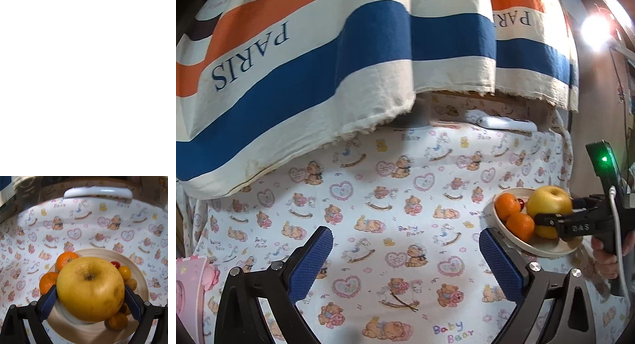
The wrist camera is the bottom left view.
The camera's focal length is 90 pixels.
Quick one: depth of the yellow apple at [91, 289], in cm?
approx. 7.5 centimeters
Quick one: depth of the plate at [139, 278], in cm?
approx. 13.9 centimeters
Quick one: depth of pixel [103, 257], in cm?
approx. 19.7 centimeters
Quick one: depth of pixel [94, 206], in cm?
approx. 14.9 centimeters
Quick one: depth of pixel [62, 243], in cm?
approx. 22.7 centimeters
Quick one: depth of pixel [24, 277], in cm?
approx. 19.0 centimeters
